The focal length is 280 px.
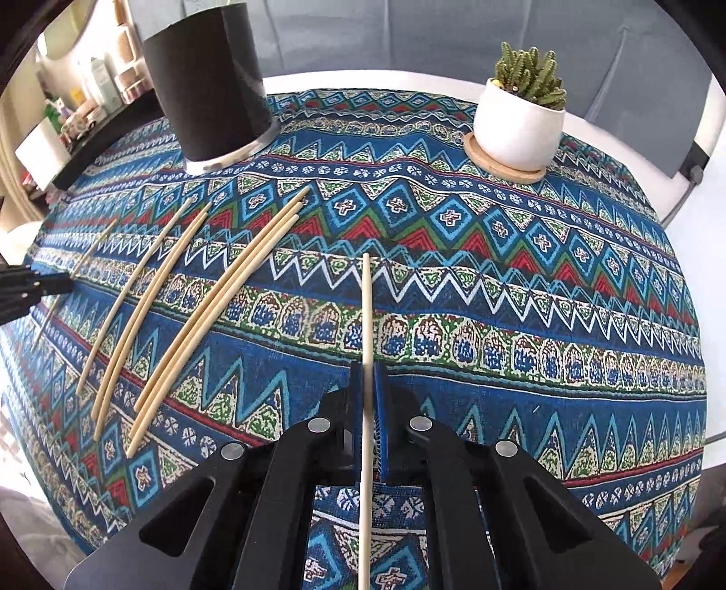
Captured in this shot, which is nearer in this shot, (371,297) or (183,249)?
(371,297)

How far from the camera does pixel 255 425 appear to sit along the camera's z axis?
0.392 feet

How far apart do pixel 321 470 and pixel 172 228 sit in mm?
222

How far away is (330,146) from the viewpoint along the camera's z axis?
228 millimetres

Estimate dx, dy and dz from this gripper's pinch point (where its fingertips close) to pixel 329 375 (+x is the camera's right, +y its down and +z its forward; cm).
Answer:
(-1.7, -0.1, 0.2)

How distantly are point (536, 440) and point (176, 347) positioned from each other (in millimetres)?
205

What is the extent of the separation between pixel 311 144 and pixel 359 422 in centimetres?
24.1

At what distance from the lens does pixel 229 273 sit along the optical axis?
6.30 inches

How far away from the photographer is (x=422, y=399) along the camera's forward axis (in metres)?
0.123

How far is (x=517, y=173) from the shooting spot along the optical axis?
0.191m

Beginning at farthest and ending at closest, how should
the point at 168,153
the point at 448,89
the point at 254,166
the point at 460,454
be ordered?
1. the point at 448,89
2. the point at 168,153
3. the point at 254,166
4. the point at 460,454

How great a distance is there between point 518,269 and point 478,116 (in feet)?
0.464

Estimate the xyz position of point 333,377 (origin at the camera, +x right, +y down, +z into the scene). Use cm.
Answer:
(-1.4, 3.6, 13.0)

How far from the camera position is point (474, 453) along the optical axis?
71 mm

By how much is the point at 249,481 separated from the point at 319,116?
32.0 centimetres

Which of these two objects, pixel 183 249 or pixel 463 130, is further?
pixel 463 130

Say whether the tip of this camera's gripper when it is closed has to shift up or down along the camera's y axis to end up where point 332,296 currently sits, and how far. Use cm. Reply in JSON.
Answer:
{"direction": "up", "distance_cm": 4.0}

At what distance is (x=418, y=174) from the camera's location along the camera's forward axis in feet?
0.642

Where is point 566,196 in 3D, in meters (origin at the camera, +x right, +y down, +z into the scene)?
(0.187, -0.097, 0.192)

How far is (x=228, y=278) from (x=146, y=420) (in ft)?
0.340

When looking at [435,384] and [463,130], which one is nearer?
[435,384]

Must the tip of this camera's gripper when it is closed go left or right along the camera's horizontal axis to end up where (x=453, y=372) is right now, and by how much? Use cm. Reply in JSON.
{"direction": "right", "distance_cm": 4.3}

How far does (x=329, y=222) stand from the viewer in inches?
7.01

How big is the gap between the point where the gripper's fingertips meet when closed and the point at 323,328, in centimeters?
3.4

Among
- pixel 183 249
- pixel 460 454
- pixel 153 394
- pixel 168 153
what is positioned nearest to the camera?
pixel 460 454

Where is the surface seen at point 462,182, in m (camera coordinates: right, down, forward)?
(0.078, -0.094, 0.196)

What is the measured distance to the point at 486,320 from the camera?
141 mm
